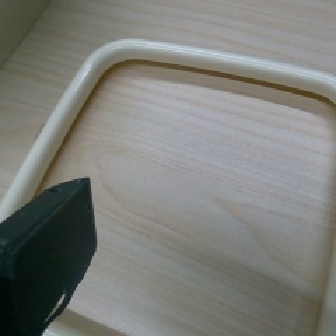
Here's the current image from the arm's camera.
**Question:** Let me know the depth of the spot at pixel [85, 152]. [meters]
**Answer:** 0.178 m, roughly.

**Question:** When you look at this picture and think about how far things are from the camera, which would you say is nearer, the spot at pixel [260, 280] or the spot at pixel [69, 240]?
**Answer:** The spot at pixel [69, 240], it seems.

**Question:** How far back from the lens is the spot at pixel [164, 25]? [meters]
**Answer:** The camera is 0.207 m from the spot at pixel [164, 25].

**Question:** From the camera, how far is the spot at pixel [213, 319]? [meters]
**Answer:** Close to 0.131 m.

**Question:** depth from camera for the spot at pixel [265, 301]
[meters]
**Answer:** Its depth is about 0.129 m.

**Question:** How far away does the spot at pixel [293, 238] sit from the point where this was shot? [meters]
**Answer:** The spot at pixel [293, 238] sits about 0.137 m away.

